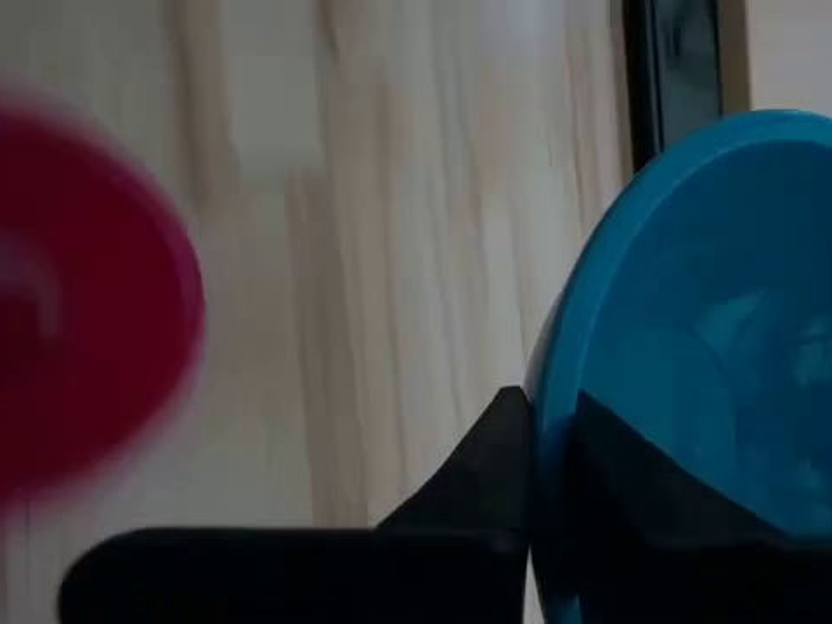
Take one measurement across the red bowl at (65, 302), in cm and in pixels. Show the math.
True span ≈ 10.9 cm
Edges: (63, 127), (63, 477)
Span in the image = 477 - 127 = 350 px
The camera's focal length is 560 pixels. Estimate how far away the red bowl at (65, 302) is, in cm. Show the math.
Depth = focal length × true span / span in the image = 560 × 10.9 / 350 = 17.4 cm
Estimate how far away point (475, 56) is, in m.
0.33
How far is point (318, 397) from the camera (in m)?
0.26
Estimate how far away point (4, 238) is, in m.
0.18
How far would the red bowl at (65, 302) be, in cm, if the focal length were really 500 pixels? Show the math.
Depth = focal length × true span / span in the image = 500 × 10.9 / 350 = 15.6 cm
